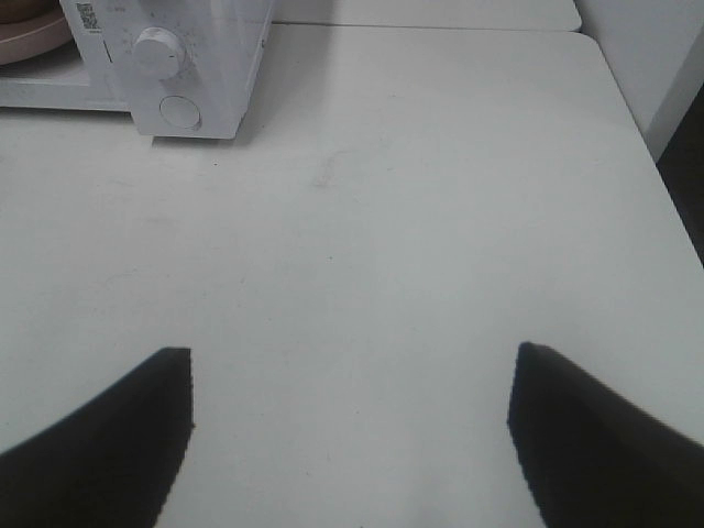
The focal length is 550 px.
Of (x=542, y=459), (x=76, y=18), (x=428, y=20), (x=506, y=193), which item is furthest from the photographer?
(x=428, y=20)

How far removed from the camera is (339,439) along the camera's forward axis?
357 millimetres

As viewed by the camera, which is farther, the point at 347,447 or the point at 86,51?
the point at 86,51

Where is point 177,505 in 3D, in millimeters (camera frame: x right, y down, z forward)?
(-104, 158, 332)

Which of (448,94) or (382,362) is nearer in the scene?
(382,362)

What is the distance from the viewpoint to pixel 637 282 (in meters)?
0.443

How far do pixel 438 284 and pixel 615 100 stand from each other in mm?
328

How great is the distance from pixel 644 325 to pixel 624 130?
0.238 meters

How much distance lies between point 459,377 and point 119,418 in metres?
0.327

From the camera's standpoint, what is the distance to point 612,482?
0.268 ft

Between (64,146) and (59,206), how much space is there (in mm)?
81

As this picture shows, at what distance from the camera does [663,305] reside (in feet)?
1.406

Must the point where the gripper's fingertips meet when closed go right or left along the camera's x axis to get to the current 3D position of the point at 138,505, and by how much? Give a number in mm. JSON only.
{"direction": "left", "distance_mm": 36}

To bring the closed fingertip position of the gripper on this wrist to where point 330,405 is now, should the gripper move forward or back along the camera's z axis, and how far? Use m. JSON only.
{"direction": "forward", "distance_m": 0.251}

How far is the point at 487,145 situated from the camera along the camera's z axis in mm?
545

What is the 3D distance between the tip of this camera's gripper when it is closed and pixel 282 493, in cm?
25.1

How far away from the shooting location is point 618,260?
456 millimetres

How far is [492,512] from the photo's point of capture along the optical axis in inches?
13.02

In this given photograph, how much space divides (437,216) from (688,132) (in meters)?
0.299

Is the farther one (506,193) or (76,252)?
(506,193)

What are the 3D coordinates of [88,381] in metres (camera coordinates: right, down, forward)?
(-0.182, 0.096, 0.382)

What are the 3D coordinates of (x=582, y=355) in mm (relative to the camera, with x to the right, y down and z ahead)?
(166, 82, 399)

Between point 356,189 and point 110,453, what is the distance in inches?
16.94

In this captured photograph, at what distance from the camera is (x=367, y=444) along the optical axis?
0.355 meters

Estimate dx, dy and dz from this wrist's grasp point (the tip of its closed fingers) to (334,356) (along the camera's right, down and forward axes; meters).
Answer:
(-0.012, 0.051, 0.274)

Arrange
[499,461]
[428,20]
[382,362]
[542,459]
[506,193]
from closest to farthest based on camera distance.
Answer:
[542,459] → [499,461] → [382,362] → [506,193] → [428,20]

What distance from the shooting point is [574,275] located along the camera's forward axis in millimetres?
445
